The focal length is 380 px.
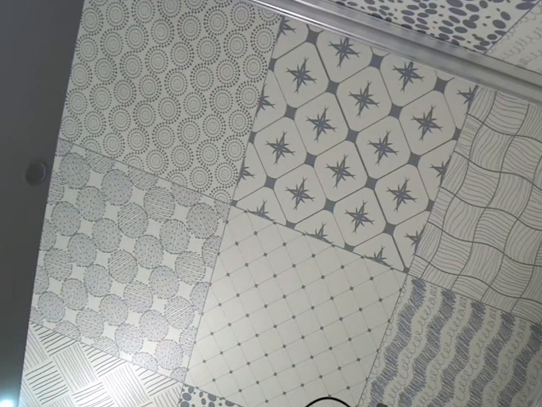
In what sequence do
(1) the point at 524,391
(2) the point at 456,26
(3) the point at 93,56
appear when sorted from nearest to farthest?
(2) the point at 456,26 < (1) the point at 524,391 < (3) the point at 93,56

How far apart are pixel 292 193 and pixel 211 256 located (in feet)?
0.636

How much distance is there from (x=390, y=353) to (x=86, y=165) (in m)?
0.667

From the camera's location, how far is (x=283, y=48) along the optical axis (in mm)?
705

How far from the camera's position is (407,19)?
611 millimetres

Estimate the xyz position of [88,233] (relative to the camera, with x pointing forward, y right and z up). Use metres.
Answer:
(0.820, -0.344, -0.062)

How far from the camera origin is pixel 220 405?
0.775 m

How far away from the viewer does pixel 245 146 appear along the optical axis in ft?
2.391

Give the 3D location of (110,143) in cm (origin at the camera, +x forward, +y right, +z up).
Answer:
(79.4, -28.6, 9.7)

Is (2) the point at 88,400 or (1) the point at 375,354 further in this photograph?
(2) the point at 88,400

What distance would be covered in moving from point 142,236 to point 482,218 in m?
0.637

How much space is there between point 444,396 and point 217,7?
776mm

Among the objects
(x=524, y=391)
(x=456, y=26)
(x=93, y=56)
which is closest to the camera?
(x=456, y=26)

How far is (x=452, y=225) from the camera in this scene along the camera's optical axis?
25.38 inches

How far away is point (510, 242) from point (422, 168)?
0.201 metres

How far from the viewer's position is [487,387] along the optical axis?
2.092 feet

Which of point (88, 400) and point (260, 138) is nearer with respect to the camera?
point (260, 138)

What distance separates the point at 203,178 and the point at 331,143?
24.5 centimetres

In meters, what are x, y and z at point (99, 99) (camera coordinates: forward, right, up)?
(0.794, -0.300, 0.169)

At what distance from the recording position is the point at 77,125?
810 millimetres

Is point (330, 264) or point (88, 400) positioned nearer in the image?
point (330, 264)

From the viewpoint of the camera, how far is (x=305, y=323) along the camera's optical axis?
0.718 meters

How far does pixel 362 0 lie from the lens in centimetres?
61.6
